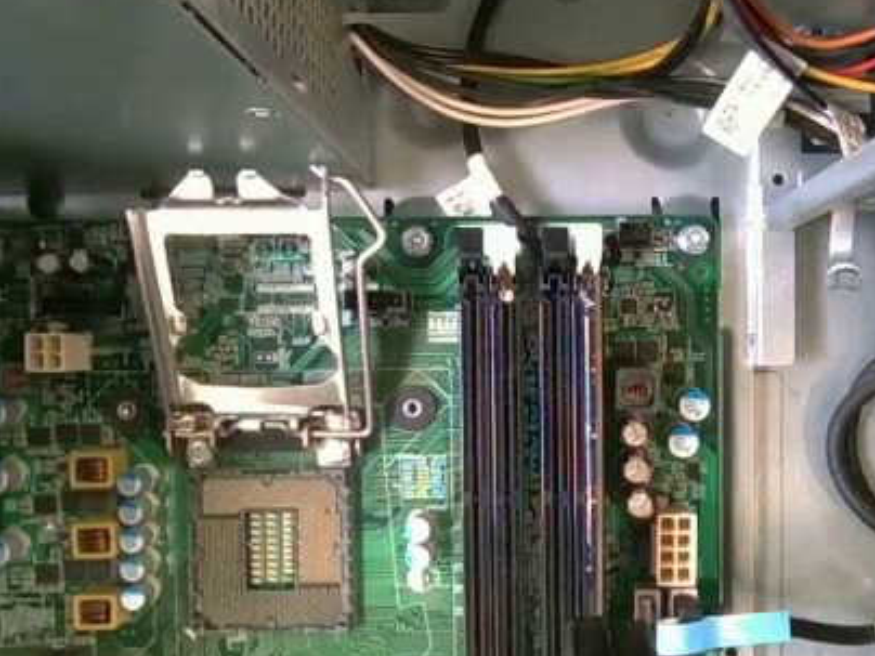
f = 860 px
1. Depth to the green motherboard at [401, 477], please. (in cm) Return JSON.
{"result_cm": 22.5}
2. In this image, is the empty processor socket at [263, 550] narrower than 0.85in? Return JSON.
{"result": false}
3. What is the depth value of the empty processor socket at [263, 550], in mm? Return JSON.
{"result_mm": 224}
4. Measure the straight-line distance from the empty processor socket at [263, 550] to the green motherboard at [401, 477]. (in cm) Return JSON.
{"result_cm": 4.1}
